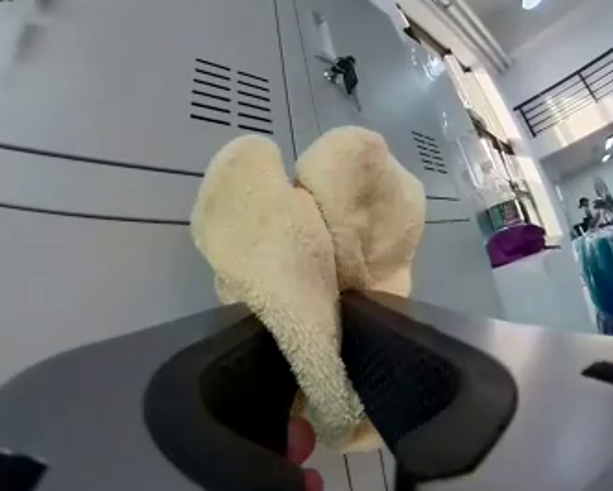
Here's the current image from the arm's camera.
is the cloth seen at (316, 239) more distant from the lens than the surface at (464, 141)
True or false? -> false
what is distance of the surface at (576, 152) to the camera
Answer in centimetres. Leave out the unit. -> 423.1
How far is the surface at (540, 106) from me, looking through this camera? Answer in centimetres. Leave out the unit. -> 429.8
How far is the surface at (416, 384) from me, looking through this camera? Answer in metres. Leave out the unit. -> 0.075
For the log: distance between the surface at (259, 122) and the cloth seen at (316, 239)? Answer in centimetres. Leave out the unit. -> 14.0
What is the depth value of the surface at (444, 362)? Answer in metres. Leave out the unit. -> 0.064
